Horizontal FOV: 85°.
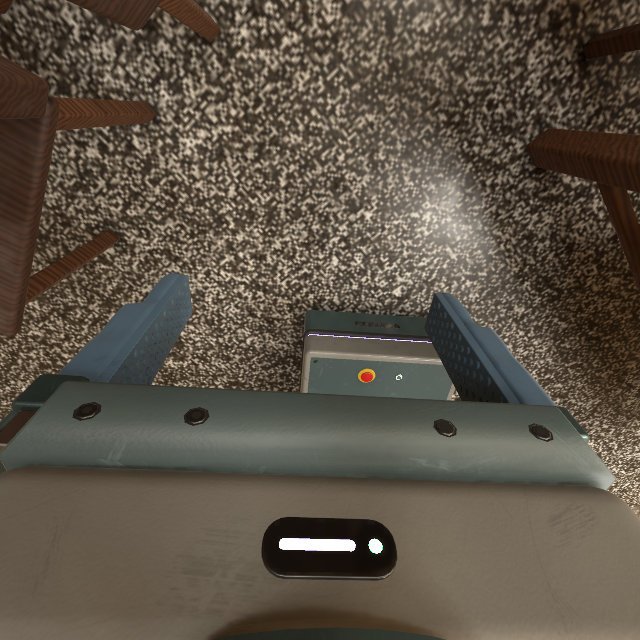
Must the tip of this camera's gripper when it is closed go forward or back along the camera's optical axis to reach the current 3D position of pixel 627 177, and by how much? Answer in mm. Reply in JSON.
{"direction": "forward", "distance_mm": 472}

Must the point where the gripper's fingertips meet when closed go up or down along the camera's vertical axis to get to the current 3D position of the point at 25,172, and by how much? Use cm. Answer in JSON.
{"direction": "up", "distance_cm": 20.7}

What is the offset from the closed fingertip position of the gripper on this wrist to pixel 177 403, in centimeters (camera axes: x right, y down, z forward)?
(-2.6, 2.5, -9.2)

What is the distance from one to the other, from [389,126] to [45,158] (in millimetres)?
732

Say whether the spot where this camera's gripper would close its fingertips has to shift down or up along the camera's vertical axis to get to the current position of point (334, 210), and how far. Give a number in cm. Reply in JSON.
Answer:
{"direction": "up", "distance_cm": 30.1}

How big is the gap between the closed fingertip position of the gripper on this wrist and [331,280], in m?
0.945

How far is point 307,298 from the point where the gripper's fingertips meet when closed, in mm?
971

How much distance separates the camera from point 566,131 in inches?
32.26

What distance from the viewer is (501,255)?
3.510ft

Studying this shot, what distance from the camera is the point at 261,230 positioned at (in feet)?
3.329

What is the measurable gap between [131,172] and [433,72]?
0.798 meters

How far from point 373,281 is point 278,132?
498mm

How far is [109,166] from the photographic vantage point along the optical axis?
0.919 meters

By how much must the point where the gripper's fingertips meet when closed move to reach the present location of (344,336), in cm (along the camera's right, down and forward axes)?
(7.4, 5.6, 84.5)

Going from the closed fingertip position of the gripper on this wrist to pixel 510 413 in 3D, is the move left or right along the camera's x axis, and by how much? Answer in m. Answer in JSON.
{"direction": "right", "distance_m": 0.046}

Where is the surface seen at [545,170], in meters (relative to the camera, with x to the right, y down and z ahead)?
(0.609, -0.404, 0.947)

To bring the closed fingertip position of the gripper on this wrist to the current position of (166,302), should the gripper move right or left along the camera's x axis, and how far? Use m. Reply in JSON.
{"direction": "left", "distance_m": 0.054}

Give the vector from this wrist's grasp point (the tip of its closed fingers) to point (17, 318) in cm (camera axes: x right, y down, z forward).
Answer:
(-55.2, 0.5, 48.0)

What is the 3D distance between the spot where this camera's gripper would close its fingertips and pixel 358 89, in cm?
87.8

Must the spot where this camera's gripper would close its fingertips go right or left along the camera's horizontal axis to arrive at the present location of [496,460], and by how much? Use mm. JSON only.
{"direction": "right", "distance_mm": 37}
